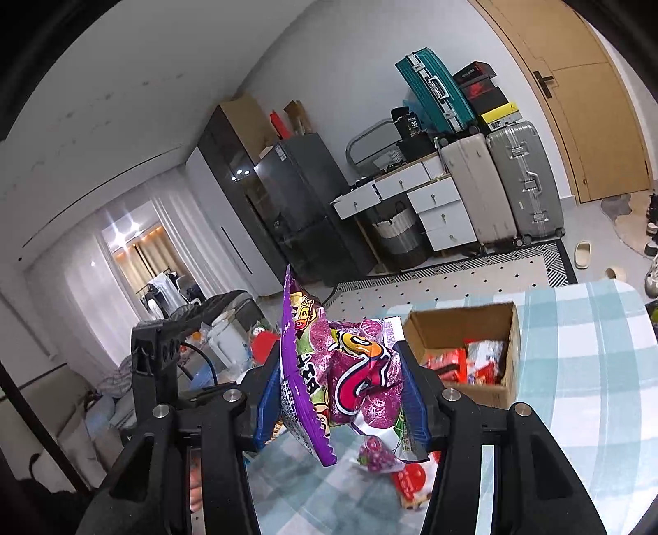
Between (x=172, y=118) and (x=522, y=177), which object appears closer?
(x=522, y=177)

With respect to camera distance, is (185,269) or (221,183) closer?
(221,183)

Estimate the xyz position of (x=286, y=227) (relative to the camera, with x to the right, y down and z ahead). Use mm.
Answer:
(-584, -614, 2653)

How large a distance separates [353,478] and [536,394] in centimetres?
30.7

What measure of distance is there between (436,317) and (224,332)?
0.931m

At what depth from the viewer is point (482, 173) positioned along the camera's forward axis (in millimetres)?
1325

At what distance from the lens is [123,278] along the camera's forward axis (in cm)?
266.9

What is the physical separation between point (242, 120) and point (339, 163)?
1.280 m

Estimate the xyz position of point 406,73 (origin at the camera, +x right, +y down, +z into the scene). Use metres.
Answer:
(0.440, -1.399, 1.198)

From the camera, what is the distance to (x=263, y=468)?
1.316 feet

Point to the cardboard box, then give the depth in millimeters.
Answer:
[465, 329], 413 millimeters

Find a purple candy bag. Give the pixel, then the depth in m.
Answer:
[350,379], 0.096 m

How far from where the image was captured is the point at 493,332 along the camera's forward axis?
37.2 cm

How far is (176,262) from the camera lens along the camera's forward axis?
13.423 feet

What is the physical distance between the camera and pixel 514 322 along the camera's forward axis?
29.9 cm

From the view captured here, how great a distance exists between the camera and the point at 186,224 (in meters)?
3.215

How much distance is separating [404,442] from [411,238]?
205.5cm

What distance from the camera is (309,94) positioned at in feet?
6.707

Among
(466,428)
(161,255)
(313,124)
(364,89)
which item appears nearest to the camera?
(466,428)
